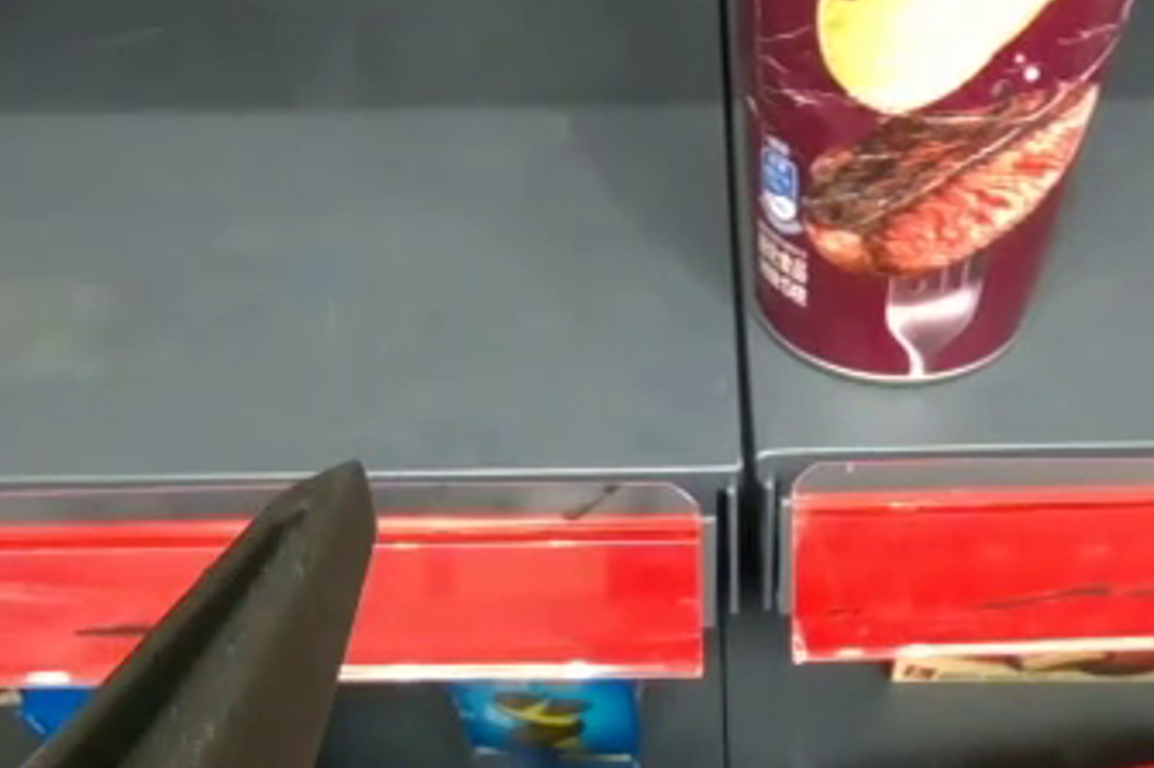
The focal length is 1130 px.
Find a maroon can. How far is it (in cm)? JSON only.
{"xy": [931, 25], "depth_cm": 19.7}
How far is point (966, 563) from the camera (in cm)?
24.7
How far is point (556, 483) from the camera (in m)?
0.245
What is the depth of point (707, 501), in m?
0.244
